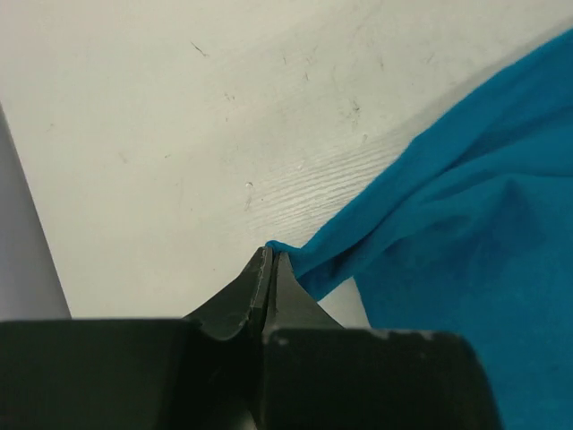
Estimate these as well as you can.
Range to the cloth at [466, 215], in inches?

7.8 inches from the camera.

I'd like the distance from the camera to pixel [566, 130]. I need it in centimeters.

Looks like 19.2 centimeters.

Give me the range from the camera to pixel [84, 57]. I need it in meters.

I'd say 0.304 meters.

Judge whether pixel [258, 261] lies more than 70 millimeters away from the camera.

yes

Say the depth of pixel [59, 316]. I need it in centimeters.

That's 31.3 centimeters.

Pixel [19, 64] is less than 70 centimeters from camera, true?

yes

